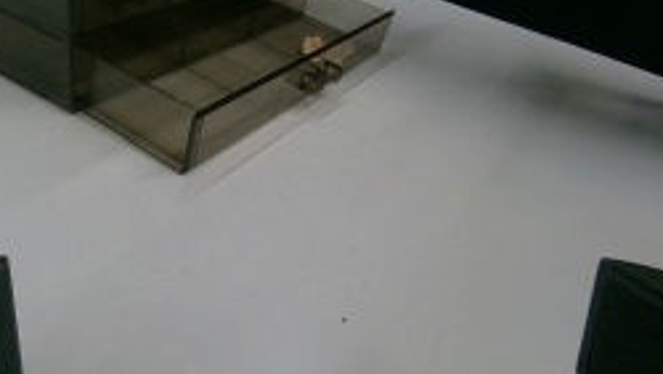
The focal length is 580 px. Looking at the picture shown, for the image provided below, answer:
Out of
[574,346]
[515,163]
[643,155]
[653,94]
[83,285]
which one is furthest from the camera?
[653,94]

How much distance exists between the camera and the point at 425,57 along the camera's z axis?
0.45 metres

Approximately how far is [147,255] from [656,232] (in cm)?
26.3

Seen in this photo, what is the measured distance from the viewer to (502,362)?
0.703ft

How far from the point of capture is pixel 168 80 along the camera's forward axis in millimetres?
316

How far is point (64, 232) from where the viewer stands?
203mm

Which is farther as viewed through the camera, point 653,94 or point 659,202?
point 653,94

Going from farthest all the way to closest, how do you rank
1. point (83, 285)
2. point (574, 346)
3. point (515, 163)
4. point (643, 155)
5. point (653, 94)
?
point (653, 94) → point (643, 155) → point (515, 163) → point (574, 346) → point (83, 285)

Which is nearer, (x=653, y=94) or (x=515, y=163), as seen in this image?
(x=515, y=163)

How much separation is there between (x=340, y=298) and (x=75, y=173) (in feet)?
0.40

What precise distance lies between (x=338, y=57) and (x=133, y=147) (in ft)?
0.49

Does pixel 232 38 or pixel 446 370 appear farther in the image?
pixel 232 38

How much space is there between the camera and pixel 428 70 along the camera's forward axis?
1.412ft

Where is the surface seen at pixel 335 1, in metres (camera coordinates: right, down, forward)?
(0.001, -0.133, 0.431)

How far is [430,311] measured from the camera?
0.739ft

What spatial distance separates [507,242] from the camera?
0.913 ft

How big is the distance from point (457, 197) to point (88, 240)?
0.590 feet

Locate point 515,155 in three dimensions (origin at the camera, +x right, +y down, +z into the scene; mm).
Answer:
(105, -17, 355)

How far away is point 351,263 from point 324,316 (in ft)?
0.11

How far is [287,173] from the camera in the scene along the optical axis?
0.28 metres

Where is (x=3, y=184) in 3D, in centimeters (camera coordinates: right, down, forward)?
(-13.2, -0.2, 21.5)

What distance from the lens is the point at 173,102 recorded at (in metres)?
0.24
